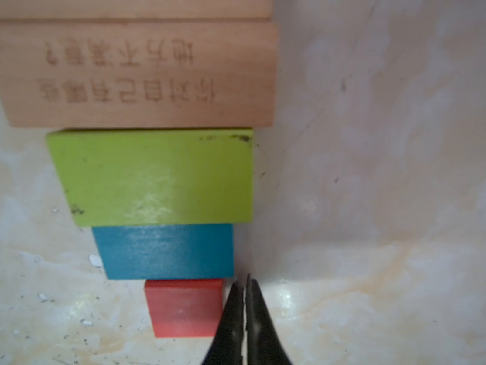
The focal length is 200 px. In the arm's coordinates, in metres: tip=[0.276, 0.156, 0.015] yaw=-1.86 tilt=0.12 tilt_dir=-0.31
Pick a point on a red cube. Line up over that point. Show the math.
Red cube: at (185, 303)
Spot straight below the gripper: (245, 284)
Error right in the picture ≈ -0.024 m
Error up in the picture ≈ 0.008 m (measured in the arm's xy plane; from this camera angle, the point appears below the landing spot)
Picture right, in the arm's axes = (cos(yaw), sin(yaw)) = (cos(-1.86), sin(-1.86)) = (-0.285, -0.958)
Picture up, in the arm's axes = (-sin(yaw), cos(yaw)) = (0.958, -0.285)
Move = error right * picture right + error up * picture up = -0.024 * (-0.285, -0.958) + 0.008 * (0.958, -0.285) = (0.015, 0.021) m
Target = tip + move = (0.276, 0.156) + (0.015, 0.021) = (0.291, 0.177) m
Length of the move = sqrt(0.015^2 + 0.021^2) = 0.026 m
Lined up to begin with (within 0.02 m)? 0.026 >= 0.02, so no
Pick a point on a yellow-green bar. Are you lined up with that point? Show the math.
Yellow-green bar: at (136, 178)
Spot straight below the gripper: (245, 284)
Error right in the picture ≈ -0.035 m
Error up in the picture ≈ 0.057 m
Picture right, in the arm's axes = (cos(yaw), sin(yaw)) = (cos(-1.86), sin(-1.86)) = (-0.285, -0.958)
Picture up, in the arm's axes = (-sin(yaw), cos(yaw)) = (0.958, -0.285)
Move = error right * picture right + error up * picture up = -0.035 * (-0.285, -0.958) + 0.057 * (0.958, -0.285) = (0.065, 0.017) m
Target = tip + move = (0.276, 0.156) + (0.065, 0.017) = (0.341, 0.173) m
Length of the move = sqrt(0.065^2 + 0.017^2) = 0.067 m
Lined up (within 0.02 m)? 0.067 >= 0.02, so no
